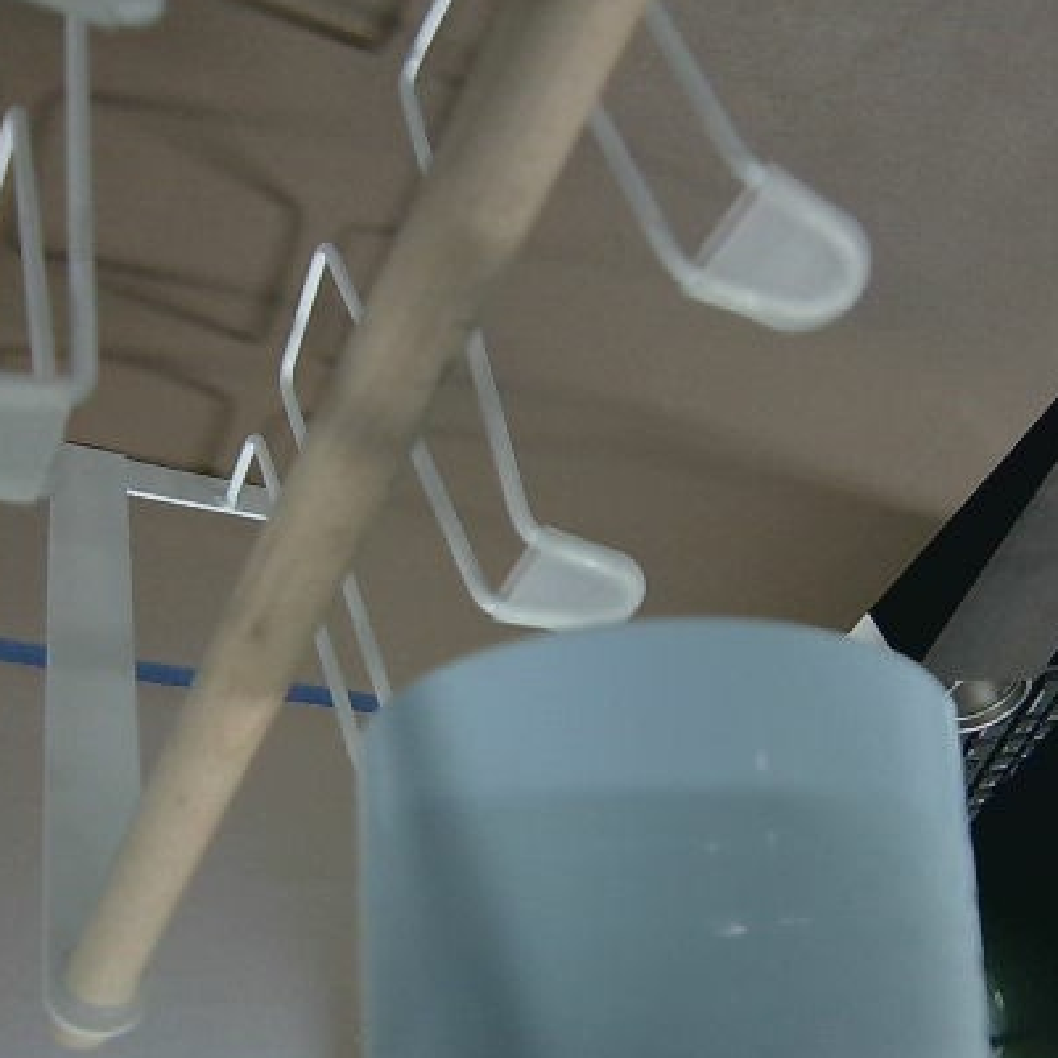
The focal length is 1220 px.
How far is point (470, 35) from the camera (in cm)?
28.8
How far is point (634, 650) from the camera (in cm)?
10.6
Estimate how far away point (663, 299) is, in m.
0.363
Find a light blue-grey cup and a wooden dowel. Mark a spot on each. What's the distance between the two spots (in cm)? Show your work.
Light blue-grey cup: pixel (676, 969), depth ~ 9.9 cm
Wooden dowel: pixel (552, 46), depth ~ 12.4 cm
Difference across the image ~ 8.7 cm
Depth difference = 12.4 - 9.9 = 2.5 cm
Distance = sqrt(difference across the image**2 + depth difference**2) = sqrt(8.7**2 + 2.5**2) = 9.1 cm
